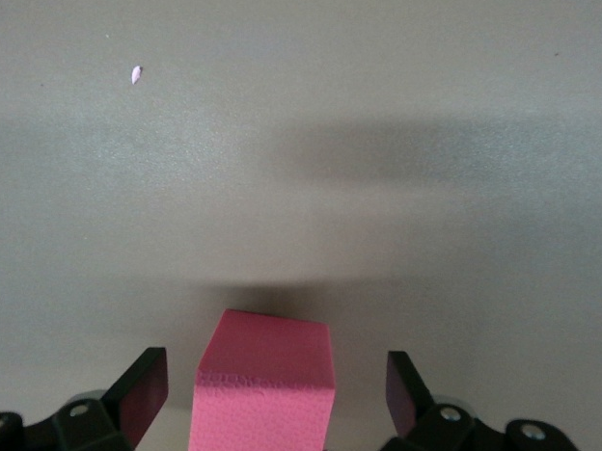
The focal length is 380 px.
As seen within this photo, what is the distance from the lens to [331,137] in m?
0.195

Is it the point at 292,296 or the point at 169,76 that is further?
the point at 292,296

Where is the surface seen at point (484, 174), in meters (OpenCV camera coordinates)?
(0.098, -0.027, 0.198)

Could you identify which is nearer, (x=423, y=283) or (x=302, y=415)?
(x=302, y=415)

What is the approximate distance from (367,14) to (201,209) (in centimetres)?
13.0

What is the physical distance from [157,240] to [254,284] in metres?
0.059

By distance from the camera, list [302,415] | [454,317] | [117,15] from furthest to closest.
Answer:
[454,317] > [117,15] > [302,415]

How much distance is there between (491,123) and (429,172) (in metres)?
0.039

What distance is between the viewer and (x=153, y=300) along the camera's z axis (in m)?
0.214

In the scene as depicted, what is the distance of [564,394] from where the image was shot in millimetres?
224

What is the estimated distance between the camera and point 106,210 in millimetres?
203

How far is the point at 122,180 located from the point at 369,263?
0.142 metres

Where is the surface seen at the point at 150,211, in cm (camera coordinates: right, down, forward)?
(-8.2, -0.8, 20.3)

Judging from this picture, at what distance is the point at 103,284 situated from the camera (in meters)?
0.212

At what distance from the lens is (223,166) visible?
0.651 feet

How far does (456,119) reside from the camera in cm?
19.3

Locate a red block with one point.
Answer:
(264,378)

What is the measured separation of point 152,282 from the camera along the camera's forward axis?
0.694 ft
